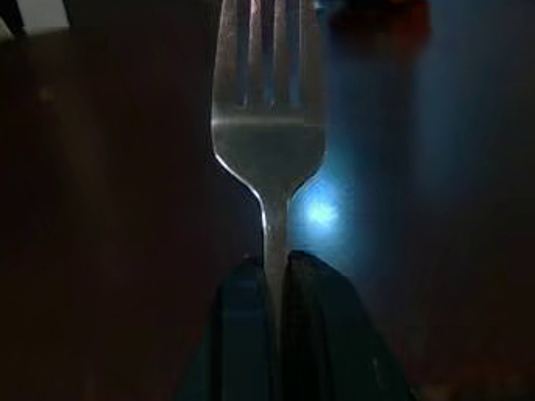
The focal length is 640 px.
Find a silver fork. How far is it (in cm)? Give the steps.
Position in the image: (269, 142)
Edge pixels: (212, 140), (323, 140)
Span in the image = 323 - 212 = 111 px
True span ≈ 2.2 cm
Depth = focal length * true span / span in the image = 640 * 2.2 / 111 = 12.7 cm
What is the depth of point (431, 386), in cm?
23.0
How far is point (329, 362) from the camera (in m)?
0.078
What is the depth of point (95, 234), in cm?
35.3
